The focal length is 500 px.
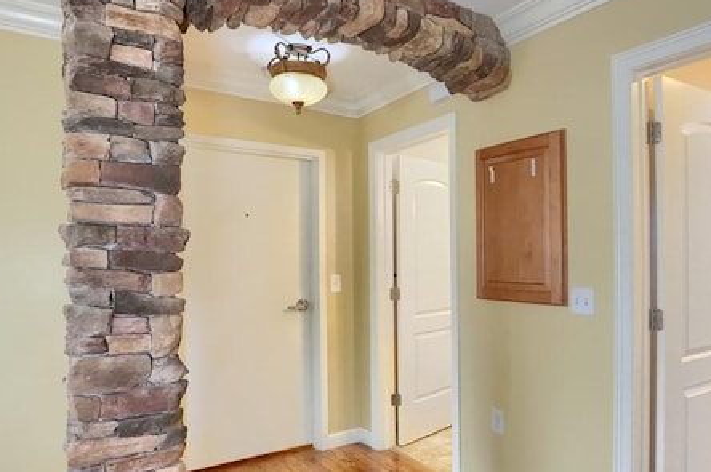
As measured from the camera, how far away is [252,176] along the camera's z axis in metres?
3.32

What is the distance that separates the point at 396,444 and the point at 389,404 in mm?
289

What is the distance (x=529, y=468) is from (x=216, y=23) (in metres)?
2.22

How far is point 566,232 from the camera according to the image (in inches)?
81.2

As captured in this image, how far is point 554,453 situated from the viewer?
210cm

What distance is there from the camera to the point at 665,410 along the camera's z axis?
1830 mm

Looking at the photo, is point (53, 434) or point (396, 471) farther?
point (396, 471)

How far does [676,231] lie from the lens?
190cm

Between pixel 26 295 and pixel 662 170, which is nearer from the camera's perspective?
pixel 662 170

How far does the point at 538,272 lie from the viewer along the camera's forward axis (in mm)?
2167

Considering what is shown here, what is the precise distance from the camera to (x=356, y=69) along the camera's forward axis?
118 inches

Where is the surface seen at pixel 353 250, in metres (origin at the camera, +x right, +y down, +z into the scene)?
(0.00, 0.11, 3.62)

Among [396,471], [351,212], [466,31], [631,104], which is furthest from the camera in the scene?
[351,212]

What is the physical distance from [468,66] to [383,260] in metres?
1.55

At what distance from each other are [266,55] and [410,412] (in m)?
2.48

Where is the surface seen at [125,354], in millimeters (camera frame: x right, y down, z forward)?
(-607, 319, 1407)

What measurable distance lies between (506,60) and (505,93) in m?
0.15

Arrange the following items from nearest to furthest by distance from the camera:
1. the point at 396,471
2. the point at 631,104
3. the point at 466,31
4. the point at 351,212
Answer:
the point at 631,104 < the point at 466,31 < the point at 396,471 < the point at 351,212

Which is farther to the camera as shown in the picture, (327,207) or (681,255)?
(327,207)

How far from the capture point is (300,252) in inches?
138

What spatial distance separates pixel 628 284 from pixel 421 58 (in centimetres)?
124

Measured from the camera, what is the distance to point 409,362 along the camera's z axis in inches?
138

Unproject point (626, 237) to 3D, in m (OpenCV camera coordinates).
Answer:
(1.05, 0.01, 1.83)
